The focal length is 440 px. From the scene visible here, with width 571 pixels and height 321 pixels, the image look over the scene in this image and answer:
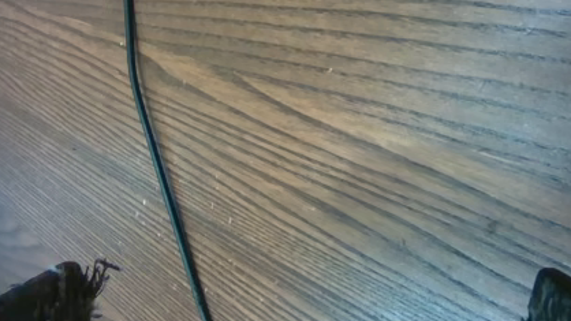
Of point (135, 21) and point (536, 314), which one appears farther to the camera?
point (135, 21)

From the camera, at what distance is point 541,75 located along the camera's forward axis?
0.12 m

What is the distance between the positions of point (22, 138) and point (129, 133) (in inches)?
5.13

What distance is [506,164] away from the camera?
0.13 metres

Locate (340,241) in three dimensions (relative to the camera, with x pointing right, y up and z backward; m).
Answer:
(0.022, -0.031, -0.176)

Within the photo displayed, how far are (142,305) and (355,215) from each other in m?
0.16

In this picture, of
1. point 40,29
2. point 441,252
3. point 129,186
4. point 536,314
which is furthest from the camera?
point 40,29

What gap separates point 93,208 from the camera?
284 millimetres

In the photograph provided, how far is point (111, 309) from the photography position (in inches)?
11.30

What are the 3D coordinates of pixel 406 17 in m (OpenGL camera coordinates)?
(0.041, 0.049, -0.145)

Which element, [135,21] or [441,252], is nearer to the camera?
[441,252]

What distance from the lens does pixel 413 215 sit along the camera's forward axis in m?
0.15

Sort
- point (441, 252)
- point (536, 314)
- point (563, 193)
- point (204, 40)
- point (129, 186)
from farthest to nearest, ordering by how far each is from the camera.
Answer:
point (129, 186), point (204, 40), point (441, 252), point (563, 193), point (536, 314)

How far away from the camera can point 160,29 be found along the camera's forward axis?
224 mm

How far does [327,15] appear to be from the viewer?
0.539 ft

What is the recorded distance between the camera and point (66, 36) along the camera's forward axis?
0.912ft

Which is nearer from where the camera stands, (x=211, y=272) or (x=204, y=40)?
(x=204, y=40)

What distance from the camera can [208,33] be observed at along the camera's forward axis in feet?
0.67

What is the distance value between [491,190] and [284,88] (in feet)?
0.29

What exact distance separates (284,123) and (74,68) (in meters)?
0.16

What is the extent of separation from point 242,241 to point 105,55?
135 mm

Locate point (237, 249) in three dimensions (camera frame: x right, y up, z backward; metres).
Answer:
(-0.022, -0.041, -0.212)

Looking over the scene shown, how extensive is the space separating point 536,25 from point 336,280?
117 millimetres
